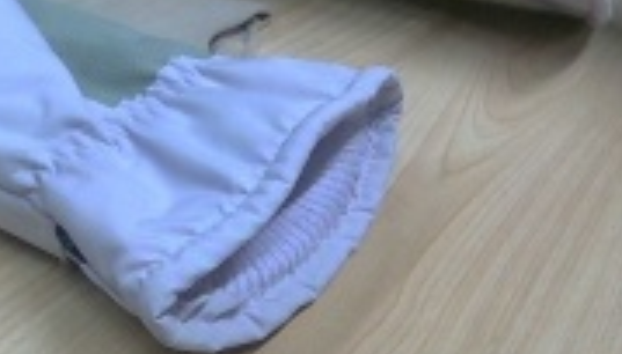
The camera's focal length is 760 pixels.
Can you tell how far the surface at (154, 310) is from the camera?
Looks like 15.0 centimeters.
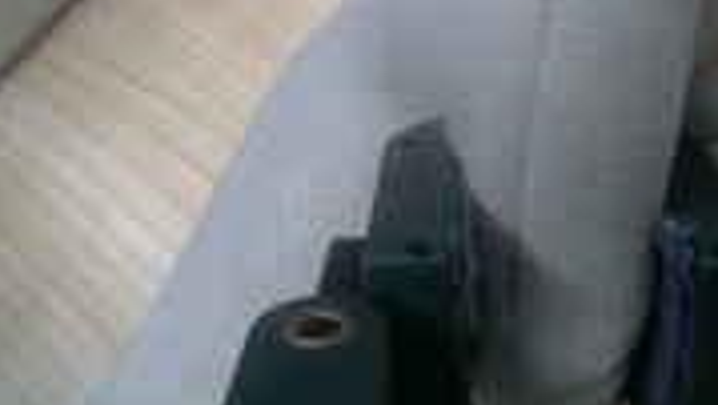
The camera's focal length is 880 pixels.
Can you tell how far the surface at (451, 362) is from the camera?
Looks like 7.7 centimeters.
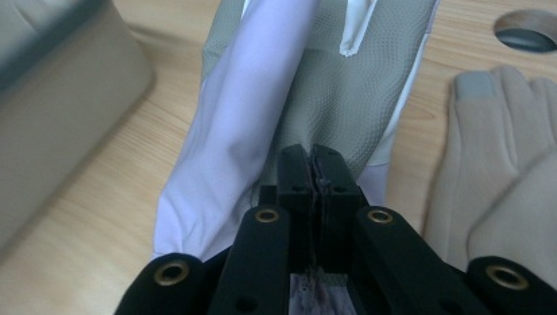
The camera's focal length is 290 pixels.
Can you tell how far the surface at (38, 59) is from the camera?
Looks like 16.4 centimeters.
